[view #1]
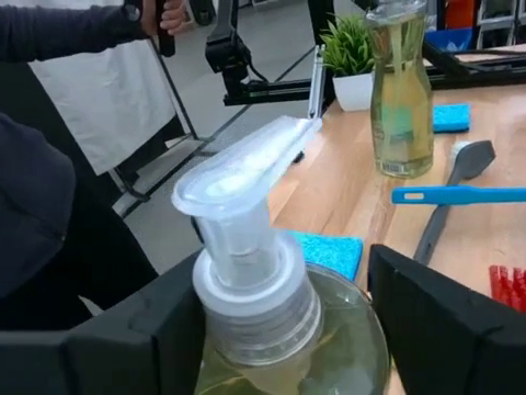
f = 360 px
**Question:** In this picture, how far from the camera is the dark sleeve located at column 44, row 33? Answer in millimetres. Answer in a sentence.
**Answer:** From the lens, the dark sleeve located at column 44, row 33 is about 585 mm away.

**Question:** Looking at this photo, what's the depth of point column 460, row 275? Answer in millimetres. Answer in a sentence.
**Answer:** Seen from the camera, point column 460, row 275 lies at a depth of 325 mm.

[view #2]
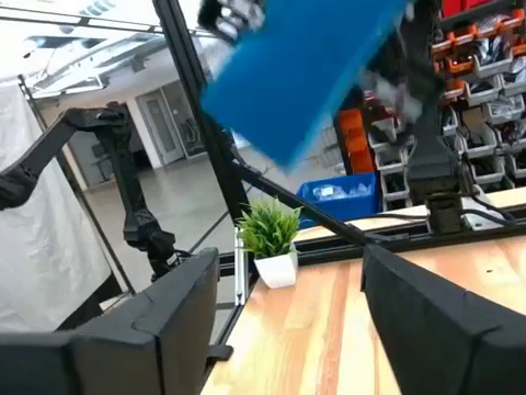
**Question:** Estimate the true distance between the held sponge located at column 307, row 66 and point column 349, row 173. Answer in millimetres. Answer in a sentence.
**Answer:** The estimated distance from point column 349, row 173 to the held sponge located at column 307, row 66 is 2606 mm.

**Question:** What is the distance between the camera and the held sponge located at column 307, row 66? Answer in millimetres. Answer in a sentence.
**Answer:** In this image, the depth of the held sponge located at column 307, row 66 is roughly 165 mm.

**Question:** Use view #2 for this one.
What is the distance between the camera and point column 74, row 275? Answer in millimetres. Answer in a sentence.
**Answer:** Point column 74, row 275 has a depth from the camera of 2323 mm.

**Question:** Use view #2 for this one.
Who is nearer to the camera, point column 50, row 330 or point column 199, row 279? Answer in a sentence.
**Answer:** Comparing how far point column 50, row 330 and point column 199, row 279 are from the camera, the nearer is point column 199, row 279.

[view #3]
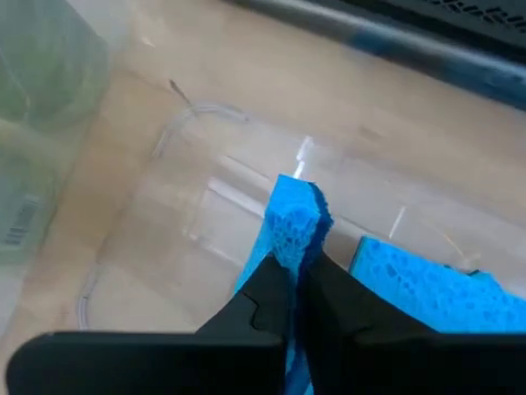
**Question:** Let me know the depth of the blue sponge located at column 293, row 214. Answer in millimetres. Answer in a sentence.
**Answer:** From the look of it, the blue sponge located at column 293, row 214 is 96 mm from the camera.

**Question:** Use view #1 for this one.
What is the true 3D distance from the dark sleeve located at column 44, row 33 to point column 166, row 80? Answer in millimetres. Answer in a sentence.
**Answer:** The segment joining the dark sleeve located at column 44, row 33 and point column 166, row 80 has a length of 2221 mm.

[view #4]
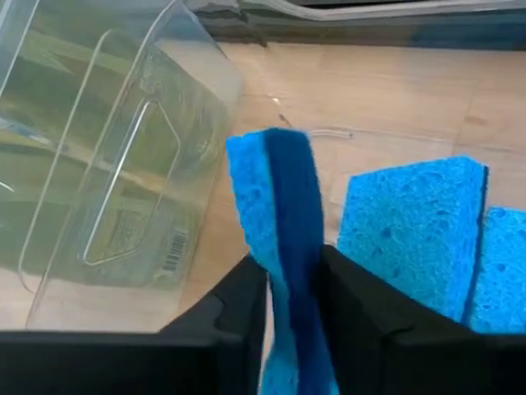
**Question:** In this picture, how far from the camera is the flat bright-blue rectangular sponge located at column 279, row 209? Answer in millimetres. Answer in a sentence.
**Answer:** The distance from the camera to the flat bright-blue rectangular sponge located at column 279, row 209 is 85 mm.

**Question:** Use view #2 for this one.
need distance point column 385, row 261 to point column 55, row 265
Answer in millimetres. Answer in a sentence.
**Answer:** A string stretched from point column 385, row 261 to point column 55, row 265 would measure 2533 mm.

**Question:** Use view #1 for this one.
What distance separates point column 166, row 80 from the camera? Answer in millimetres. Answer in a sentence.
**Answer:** The range from the camera to point column 166, row 80 is 2685 mm.

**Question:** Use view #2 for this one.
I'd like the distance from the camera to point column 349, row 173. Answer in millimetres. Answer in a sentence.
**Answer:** From the lens, point column 349, row 173 is about 2688 mm away.

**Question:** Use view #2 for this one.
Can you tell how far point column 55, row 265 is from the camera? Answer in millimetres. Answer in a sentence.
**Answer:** The distance from the camera to point column 55, row 265 comes out to 2193 mm.

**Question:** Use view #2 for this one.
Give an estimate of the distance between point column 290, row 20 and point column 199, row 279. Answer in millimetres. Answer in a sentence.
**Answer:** The segment joining point column 290, row 20 and point column 199, row 279 has a length of 133 mm.

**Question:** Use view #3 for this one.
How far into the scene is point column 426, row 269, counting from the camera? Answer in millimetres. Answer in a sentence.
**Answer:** The camera depth at point column 426, row 269 is 125 mm.

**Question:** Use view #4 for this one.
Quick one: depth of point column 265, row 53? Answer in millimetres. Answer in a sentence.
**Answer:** The distance from the camera to point column 265, row 53 comes out to 256 mm.

